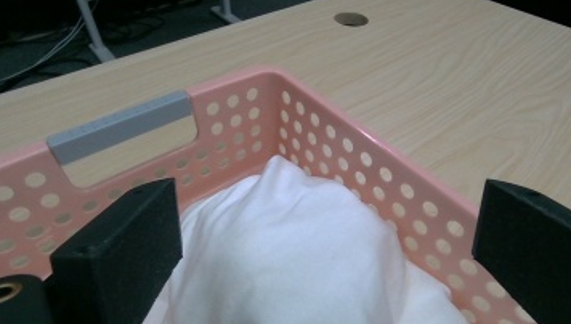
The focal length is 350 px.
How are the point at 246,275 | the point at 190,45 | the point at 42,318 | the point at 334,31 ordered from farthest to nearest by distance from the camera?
the point at 334,31 → the point at 190,45 → the point at 246,275 → the point at 42,318

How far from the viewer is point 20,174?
0.180 meters

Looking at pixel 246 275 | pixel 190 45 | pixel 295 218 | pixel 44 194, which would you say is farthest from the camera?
pixel 190 45

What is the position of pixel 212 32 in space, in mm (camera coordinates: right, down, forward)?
(-95, -169, 464)

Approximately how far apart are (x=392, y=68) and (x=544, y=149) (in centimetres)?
18.0

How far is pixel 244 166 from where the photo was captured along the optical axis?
0.275 meters

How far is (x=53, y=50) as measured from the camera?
1.877 meters

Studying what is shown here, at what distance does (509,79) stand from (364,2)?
0.257 meters

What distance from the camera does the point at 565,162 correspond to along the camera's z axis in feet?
0.996

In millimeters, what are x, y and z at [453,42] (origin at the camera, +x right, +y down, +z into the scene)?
(225, -160, 462)

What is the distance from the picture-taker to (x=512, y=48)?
1.490 ft

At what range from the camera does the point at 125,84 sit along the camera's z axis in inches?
14.84

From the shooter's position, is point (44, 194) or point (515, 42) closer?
point (44, 194)

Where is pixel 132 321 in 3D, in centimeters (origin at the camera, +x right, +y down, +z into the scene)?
(-3.2, 3.3, 7.2)

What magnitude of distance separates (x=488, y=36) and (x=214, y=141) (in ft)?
1.441

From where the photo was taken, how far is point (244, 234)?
0.164m

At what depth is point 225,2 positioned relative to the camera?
81.62 inches

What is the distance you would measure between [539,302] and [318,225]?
102 mm

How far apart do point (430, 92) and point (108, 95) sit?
34.0 centimetres

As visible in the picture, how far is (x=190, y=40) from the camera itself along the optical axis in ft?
1.464

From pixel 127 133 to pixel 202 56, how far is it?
24.0 cm

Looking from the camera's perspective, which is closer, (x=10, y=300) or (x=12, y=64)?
(x=10, y=300)

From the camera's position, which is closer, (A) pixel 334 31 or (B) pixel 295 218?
(B) pixel 295 218
